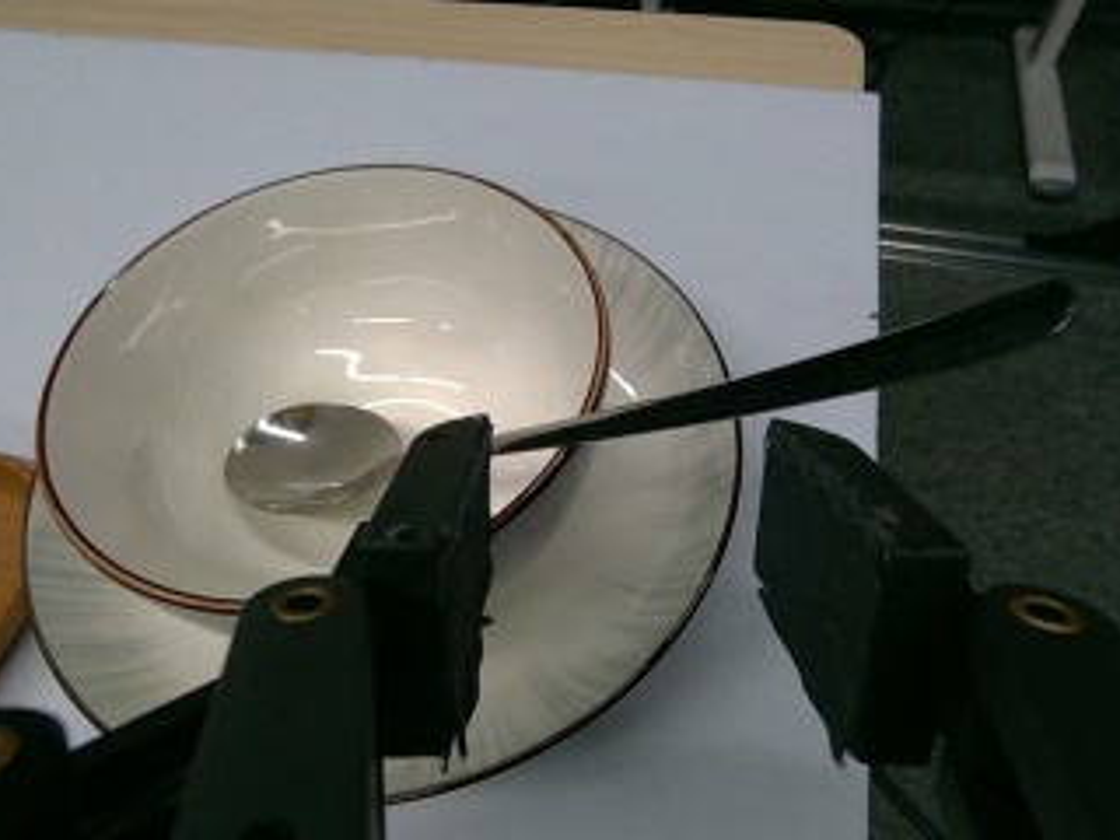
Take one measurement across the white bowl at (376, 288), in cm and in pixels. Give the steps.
Actual size ≈ 11.8 cm
Opposite edges: (57, 519), (546, 219)
Apparent size = √((546 - 57)² + (519 - 219)²) = 574 px
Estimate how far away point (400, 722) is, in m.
0.08
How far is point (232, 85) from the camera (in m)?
0.35
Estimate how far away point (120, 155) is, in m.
0.33
